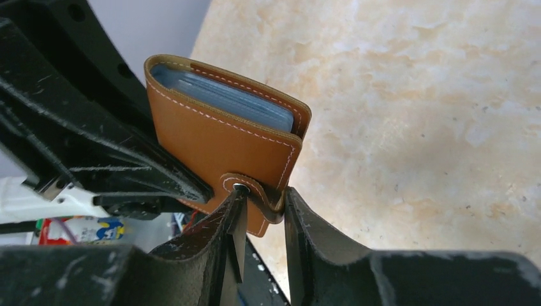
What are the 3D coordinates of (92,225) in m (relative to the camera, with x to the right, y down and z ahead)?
(-0.453, 0.180, 0.692)

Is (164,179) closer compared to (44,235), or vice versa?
(164,179)

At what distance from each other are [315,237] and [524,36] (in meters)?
0.224

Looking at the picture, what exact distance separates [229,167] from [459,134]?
18.3cm

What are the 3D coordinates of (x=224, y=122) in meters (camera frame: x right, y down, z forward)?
(-0.019, -0.014, 0.115)

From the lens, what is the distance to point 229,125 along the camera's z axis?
0.377 feet

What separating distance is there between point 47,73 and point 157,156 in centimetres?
6.0

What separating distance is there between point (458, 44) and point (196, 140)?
8.74 inches

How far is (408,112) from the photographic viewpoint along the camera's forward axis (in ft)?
0.794

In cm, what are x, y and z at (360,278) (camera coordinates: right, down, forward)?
(1.2, 1.7, 3.7)

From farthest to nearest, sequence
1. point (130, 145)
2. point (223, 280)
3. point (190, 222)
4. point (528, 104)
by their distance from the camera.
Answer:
point (190, 222) > point (528, 104) > point (130, 145) > point (223, 280)

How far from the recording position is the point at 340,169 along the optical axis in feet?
0.936

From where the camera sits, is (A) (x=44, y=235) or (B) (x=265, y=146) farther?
(A) (x=44, y=235)

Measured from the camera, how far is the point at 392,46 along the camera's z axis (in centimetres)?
26.1

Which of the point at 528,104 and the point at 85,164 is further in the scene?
the point at 528,104

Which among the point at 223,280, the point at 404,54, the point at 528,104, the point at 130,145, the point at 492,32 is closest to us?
the point at 223,280

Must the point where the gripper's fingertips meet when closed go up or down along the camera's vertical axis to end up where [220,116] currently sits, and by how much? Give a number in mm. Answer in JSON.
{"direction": "up", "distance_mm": 36}

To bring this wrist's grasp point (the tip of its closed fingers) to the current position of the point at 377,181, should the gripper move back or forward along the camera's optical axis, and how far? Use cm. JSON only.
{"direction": "forward", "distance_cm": 10.6}

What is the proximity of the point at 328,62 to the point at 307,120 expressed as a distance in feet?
0.747

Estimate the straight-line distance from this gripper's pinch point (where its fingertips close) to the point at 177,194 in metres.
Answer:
0.053

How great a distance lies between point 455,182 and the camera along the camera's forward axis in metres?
0.209

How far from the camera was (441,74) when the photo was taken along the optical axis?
226 mm

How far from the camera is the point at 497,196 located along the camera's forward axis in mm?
189

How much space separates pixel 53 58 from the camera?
13.2 centimetres

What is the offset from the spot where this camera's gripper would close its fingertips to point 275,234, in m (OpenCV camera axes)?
(0.010, 0.079, 0.193)

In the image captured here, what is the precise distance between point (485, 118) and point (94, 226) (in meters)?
0.811

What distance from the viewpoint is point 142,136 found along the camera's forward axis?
0.484 feet
